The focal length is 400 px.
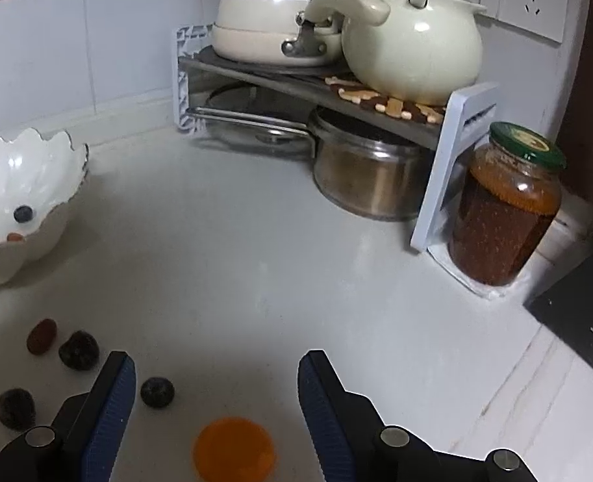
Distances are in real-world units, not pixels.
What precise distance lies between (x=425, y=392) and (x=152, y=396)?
7.59 inches

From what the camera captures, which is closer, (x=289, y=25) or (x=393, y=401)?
(x=393, y=401)

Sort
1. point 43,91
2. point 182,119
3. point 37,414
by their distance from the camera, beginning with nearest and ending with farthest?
point 37,414 < point 43,91 < point 182,119

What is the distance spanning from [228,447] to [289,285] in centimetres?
17.3

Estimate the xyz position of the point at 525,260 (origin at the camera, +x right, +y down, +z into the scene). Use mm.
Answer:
(234, 17, 357)

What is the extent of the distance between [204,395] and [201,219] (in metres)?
0.21

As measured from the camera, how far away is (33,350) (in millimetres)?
238

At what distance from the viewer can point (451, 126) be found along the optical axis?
1.003 feet

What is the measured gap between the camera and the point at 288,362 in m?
0.28

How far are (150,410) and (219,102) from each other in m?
0.47

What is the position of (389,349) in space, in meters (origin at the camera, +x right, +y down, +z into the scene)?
(0.075, 0.084, 0.302)

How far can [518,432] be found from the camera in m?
0.25

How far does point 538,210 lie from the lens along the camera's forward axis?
31.1 cm

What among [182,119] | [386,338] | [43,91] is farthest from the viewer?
[182,119]

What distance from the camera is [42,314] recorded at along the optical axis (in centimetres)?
27.4

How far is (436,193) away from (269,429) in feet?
0.78

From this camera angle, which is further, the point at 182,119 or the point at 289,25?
the point at 182,119

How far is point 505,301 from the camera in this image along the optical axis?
36.6 centimetres

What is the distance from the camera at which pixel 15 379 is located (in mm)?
222

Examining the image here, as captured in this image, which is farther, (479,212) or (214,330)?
(479,212)

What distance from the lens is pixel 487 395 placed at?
0.27 metres

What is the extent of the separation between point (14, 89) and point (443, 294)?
0.57 metres

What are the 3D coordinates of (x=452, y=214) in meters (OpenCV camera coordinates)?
(0.167, -0.028, 0.403)
